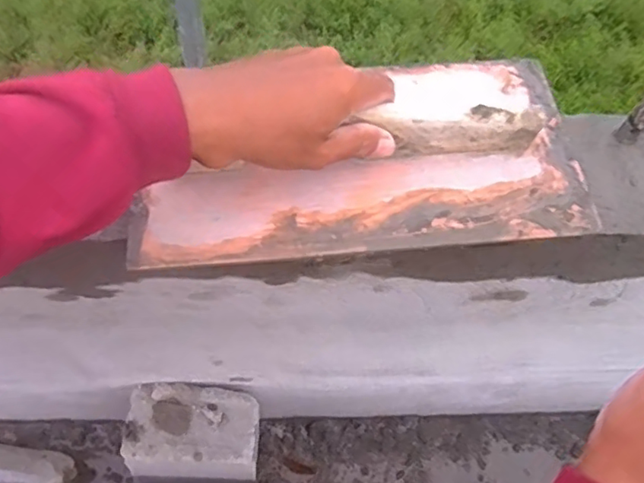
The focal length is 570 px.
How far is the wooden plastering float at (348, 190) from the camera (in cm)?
41.1
